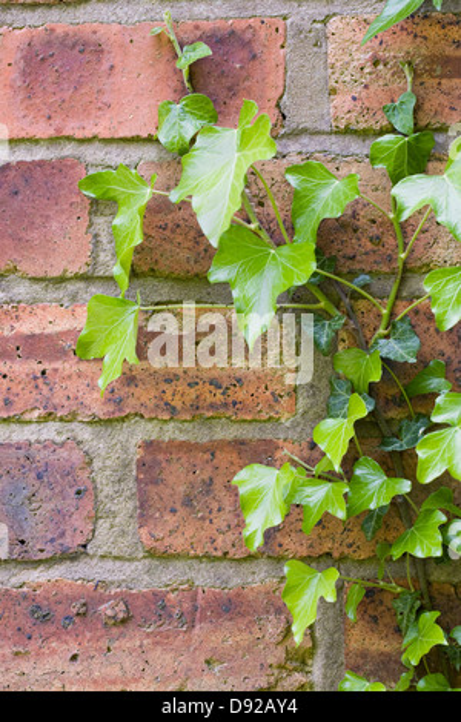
Question: Find the distance between the ivy leaf at pixel [223, 169] and the camera. (in mm) Answer in a sentence.
Answer: In camera coordinates, the ivy leaf at pixel [223, 169] has a depth of 494 mm.

Question: What depth does the camera see the red brick at pixel [214, 504] at (mm)? Answer in a sentence.
Answer: The distance between the lens and the red brick at pixel [214, 504] is 586 mm.

Question: At what distance from the camera does point [86, 609] appear (mm)? Answer in a sentence.
Answer: The z-distance from the camera to point [86, 609] is 586 mm.

Question: Give me the depth of the thin stem at pixel [272, 205]. (in mm) Answer in a sentence.
Answer: Seen from the camera, the thin stem at pixel [272, 205] lies at a depth of 536 mm.

Question: If I'm looking through this camera, how far away is point [314, 143] (mm)? Answer in a sentence.
Answer: The range from the camera to point [314, 143] is 587 mm.

Question: How far is point [2, 106] from me, looking through this camera (mm)? Answer in a sentence.
Answer: In camera coordinates, point [2, 106] has a depth of 597 mm.

Question: From the camera's point of view, is point [105, 390] more than 800 mm away?
Answer: No.

